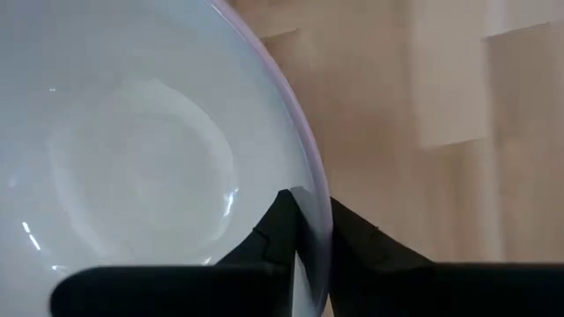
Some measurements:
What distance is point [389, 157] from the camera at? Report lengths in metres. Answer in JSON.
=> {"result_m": 0.169}
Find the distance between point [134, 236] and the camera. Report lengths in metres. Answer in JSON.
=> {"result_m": 0.154}
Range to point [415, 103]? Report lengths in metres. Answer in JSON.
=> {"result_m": 0.161}
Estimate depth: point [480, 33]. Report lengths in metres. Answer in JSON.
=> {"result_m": 0.152}
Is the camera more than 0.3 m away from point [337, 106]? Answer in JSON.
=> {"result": false}
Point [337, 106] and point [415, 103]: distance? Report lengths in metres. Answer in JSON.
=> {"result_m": 0.044}
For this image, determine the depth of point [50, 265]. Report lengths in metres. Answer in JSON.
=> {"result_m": 0.147}
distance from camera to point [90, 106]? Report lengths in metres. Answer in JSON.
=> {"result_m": 0.141}
